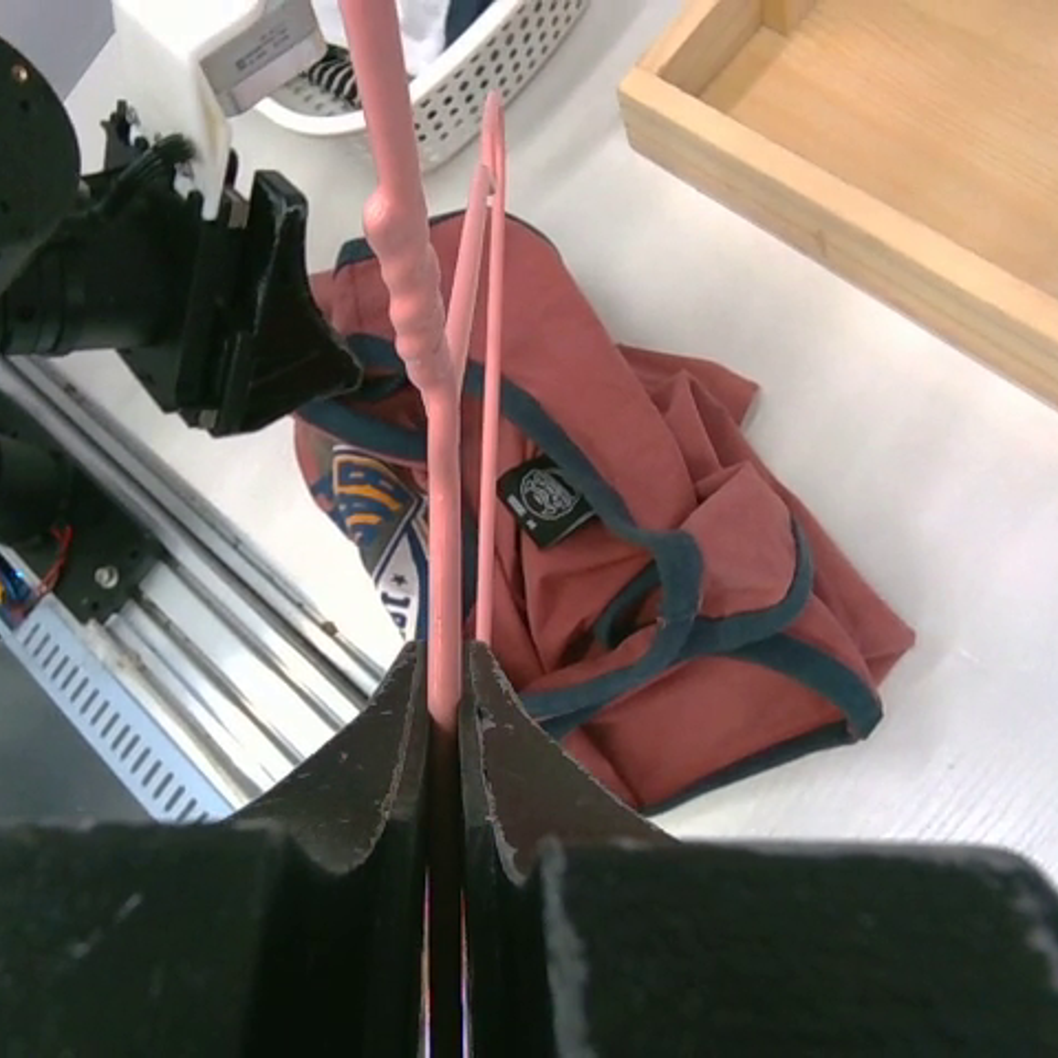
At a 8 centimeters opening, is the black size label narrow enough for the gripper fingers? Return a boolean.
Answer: True
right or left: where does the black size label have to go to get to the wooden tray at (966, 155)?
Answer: right
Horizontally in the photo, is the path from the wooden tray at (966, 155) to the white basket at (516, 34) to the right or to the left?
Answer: left
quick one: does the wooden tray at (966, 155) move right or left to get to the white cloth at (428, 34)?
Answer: left
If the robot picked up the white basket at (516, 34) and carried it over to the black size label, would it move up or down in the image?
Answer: down
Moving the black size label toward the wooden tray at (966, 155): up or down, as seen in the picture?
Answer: up
